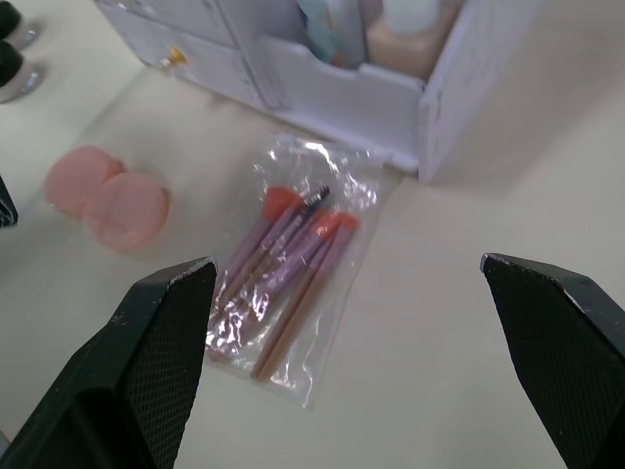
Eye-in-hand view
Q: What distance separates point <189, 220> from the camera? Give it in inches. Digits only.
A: 10.1
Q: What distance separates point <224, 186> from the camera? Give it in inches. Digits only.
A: 10.3
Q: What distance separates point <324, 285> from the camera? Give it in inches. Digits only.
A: 8.6
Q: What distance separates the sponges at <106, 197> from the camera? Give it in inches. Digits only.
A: 10.7
